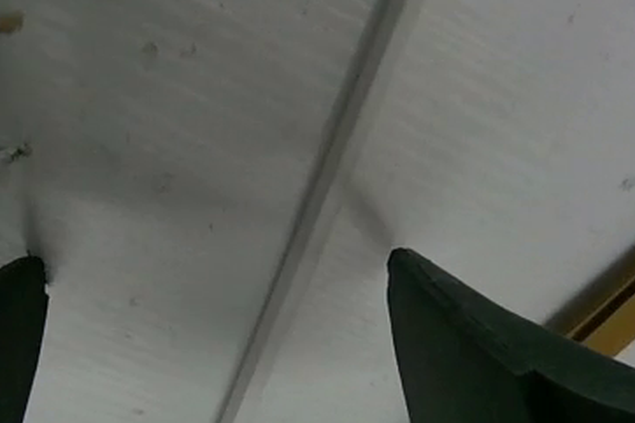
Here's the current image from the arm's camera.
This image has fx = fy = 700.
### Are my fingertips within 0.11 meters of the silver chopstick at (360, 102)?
Yep.

